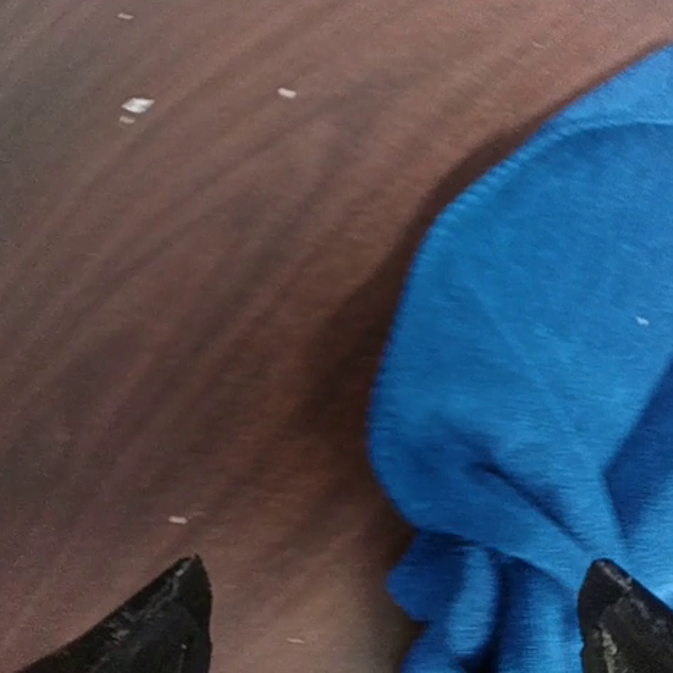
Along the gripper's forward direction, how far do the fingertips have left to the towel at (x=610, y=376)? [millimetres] approx. 66 millimetres
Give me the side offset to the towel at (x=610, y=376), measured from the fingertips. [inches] right: 2.7 inches
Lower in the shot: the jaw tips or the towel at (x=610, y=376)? the jaw tips
